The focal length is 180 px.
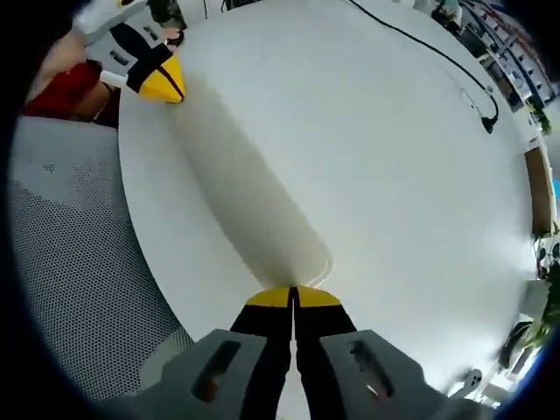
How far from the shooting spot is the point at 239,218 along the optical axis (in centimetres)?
15.7

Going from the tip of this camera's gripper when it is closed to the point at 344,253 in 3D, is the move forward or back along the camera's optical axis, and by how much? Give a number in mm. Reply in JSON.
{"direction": "forward", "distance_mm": 25}

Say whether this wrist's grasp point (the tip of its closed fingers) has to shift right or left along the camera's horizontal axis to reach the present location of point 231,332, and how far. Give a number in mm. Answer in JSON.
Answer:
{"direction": "left", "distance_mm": 34}

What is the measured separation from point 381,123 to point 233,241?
194 mm

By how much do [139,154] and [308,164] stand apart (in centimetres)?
20.7

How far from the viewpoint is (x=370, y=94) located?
0.587 ft

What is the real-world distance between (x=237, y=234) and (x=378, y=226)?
12.8cm

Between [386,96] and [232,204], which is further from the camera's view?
[386,96]

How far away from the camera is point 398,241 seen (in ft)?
0.51

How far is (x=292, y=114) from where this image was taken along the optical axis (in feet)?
0.56

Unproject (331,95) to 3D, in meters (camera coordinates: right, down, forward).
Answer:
(0.046, -0.120, 0.176)

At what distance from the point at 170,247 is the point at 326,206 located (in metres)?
0.16

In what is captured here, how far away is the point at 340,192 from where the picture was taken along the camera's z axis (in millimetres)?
161

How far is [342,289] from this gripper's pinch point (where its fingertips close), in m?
0.05

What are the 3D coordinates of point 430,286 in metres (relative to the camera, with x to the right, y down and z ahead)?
(0.156, 0.092, 0.146)

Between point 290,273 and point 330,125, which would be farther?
point 330,125

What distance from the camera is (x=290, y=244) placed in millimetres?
154

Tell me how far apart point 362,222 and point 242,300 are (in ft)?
0.42

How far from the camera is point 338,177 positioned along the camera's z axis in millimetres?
163

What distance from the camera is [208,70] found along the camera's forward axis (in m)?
0.19

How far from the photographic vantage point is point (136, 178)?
16.4cm

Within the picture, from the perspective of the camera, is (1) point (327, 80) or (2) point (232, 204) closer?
(2) point (232, 204)

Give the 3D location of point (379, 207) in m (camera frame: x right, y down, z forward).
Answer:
(0.084, 0.003, 0.159)

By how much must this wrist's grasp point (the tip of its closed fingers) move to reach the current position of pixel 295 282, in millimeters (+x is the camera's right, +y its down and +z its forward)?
(-6, 11, 21)

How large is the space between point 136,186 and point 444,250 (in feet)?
1.21
